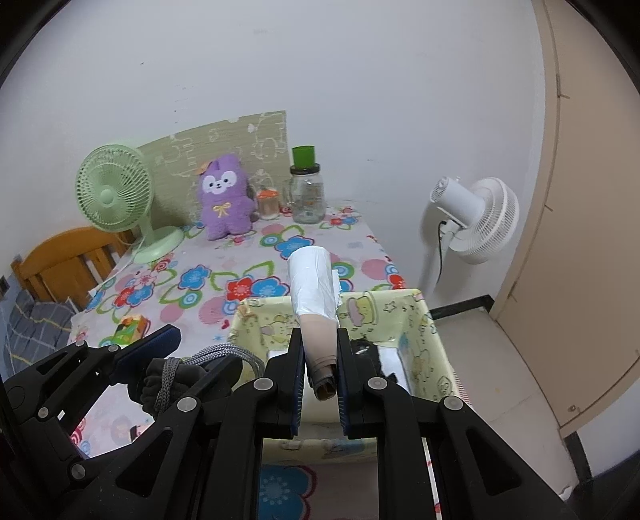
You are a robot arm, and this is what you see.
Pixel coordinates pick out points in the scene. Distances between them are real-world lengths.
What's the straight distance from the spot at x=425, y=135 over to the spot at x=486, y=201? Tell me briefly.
0.271 m or so.
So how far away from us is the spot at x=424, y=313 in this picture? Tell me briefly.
Depth: 0.224 m.
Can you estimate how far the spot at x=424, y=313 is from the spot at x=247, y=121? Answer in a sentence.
I get 0.615 m.
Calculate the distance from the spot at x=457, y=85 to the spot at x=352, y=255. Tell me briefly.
Close to 0.676 m.
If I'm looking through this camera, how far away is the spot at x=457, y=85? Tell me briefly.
Looks like 0.510 m.
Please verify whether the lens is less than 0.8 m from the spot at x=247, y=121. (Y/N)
Y
